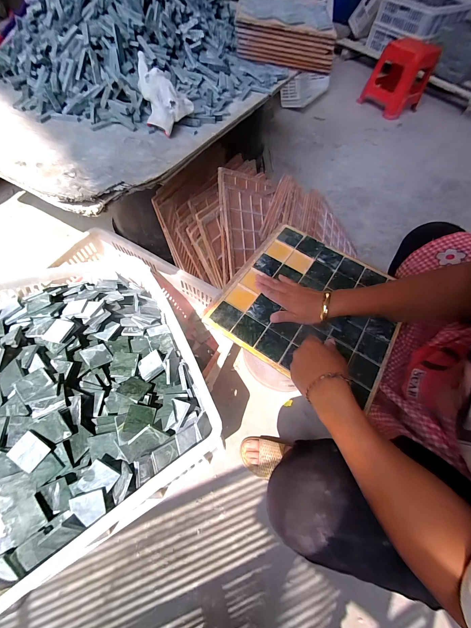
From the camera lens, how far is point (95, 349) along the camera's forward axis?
0.53 m

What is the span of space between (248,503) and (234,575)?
12.9cm

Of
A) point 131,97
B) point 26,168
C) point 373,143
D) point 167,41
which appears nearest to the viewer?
point 26,168

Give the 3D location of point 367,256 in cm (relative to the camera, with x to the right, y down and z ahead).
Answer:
(53.4, -23.4, 101.4)

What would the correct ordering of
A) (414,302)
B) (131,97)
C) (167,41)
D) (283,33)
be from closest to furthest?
(414,302) < (131,97) < (167,41) < (283,33)

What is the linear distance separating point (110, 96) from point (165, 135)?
147 millimetres

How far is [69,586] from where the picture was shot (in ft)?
1.68

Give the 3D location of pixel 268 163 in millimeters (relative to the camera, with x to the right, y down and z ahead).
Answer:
(168, -773, 1286)

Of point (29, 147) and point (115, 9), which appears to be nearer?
point (29, 147)

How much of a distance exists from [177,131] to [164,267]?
1.178 ft

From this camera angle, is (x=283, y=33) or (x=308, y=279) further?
(x=283, y=33)

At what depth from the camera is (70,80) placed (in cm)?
55.0

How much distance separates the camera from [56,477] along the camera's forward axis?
1.343 feet

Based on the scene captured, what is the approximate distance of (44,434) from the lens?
1.355 feet

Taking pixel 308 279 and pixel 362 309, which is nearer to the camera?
pixel 362 309

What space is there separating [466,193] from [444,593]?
65.05 inches

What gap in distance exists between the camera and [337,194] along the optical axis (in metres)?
1.23

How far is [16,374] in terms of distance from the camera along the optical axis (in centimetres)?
45.9

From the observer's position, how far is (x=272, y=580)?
537 millimetres

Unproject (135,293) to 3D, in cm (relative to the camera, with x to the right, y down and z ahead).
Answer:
(-25.8, -5.4, 64.7)

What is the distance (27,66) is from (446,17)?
2.60m

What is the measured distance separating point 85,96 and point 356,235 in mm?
1012

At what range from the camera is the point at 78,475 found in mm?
418
